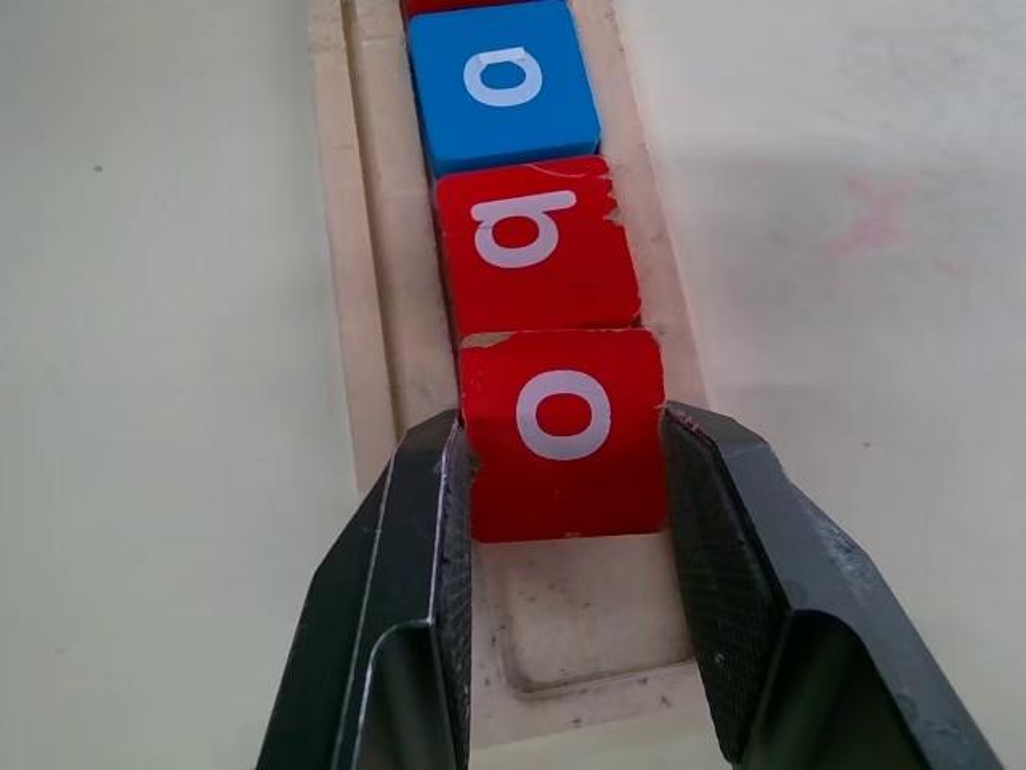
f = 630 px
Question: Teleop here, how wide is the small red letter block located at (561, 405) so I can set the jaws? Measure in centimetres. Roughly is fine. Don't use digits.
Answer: three centimetres

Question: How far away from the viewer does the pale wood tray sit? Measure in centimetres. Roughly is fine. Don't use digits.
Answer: nine centimetres

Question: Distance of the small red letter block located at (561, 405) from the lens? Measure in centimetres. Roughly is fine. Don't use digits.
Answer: nine centimetres

